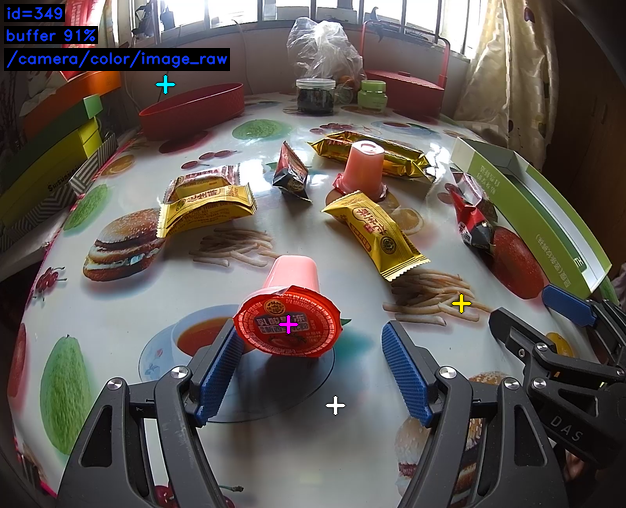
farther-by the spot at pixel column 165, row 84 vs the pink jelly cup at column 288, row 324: 32.2 cm.
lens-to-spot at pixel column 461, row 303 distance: 13.5 cm.
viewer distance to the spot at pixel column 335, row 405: 10.0 cm.
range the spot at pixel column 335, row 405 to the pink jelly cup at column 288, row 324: 4.8 cm.
